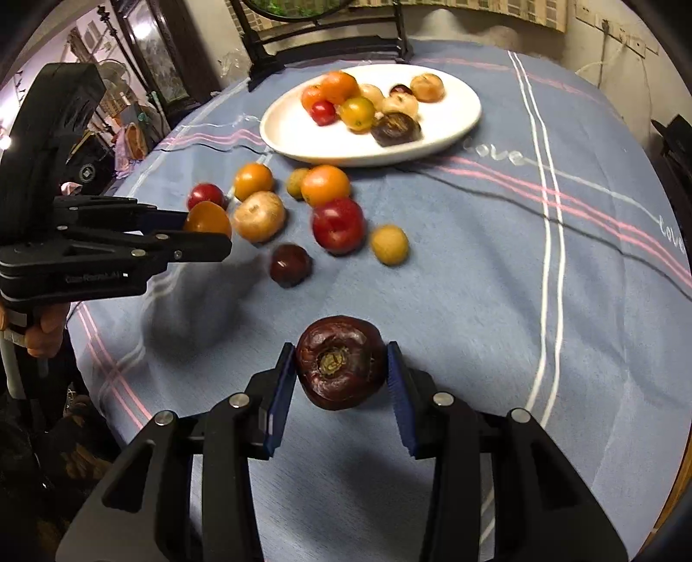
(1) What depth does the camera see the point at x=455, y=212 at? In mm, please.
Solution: 186 millimetres
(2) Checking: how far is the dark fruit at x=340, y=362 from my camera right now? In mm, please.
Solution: 104 millimetres
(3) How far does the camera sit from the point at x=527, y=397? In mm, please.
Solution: 116 millimetres
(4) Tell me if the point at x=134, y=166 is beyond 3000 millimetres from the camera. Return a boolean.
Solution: False
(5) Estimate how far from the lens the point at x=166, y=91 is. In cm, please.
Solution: 114.3 centimetres
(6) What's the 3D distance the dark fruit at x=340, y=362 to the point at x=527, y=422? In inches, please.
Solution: 2.9 inches
